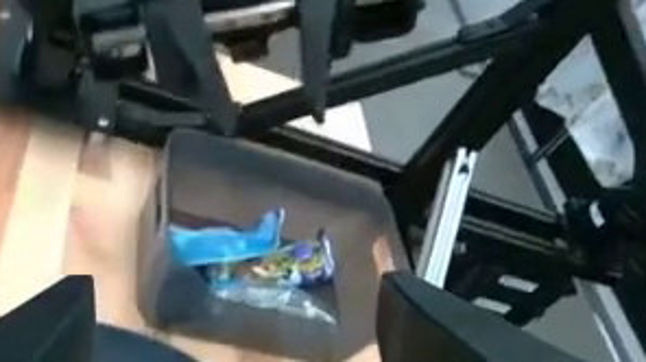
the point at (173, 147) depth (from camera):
546 mm.
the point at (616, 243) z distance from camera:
819 mm.
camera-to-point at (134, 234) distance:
556 mm.
